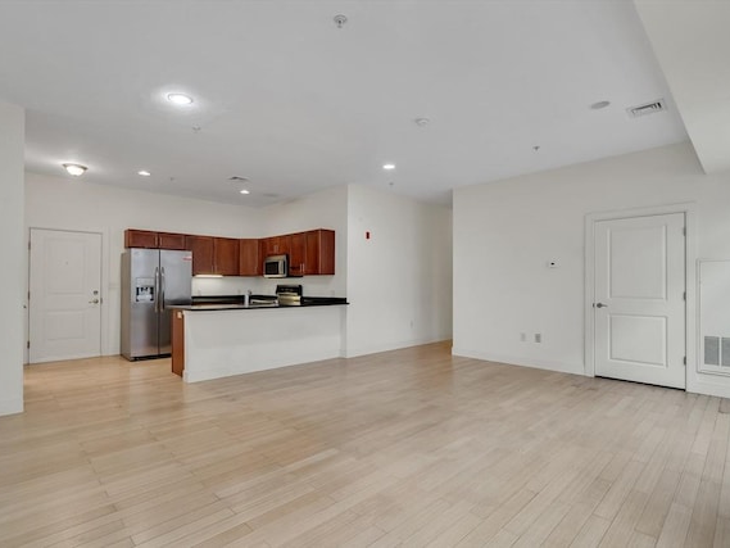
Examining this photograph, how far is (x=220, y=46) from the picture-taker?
2681 millimetres

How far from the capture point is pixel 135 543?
1834 millimetres

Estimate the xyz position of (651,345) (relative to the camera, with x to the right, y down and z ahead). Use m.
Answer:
(3.47, 0.87, 4.83)

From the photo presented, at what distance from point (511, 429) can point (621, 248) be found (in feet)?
10.2

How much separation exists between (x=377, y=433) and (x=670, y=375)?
12.4ft

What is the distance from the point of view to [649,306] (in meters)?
4.85

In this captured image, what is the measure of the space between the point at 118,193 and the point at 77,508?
19.5ft

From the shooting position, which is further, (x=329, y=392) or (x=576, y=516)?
(x=329, y=392)

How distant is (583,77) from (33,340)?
7818 mm

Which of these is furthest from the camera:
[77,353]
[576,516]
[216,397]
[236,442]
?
[77,353]

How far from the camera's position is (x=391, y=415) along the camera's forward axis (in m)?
3.70

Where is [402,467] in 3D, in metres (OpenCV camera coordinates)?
(0.25, 1.31, 2.65)

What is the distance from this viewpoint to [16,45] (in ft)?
8.70

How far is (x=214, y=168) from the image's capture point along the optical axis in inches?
219

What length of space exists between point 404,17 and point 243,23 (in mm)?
1014

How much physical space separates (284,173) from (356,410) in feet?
12.0

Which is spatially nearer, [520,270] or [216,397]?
[216,397]

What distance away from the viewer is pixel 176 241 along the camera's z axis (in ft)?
23.3

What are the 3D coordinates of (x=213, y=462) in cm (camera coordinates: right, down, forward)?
(-106, 131, 269)

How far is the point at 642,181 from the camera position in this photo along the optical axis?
4917mm

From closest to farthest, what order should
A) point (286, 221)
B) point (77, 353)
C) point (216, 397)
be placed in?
point (216, 397), point (77, 353), point (286, 221)

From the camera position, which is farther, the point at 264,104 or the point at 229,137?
the point at 229,137

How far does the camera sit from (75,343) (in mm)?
6256
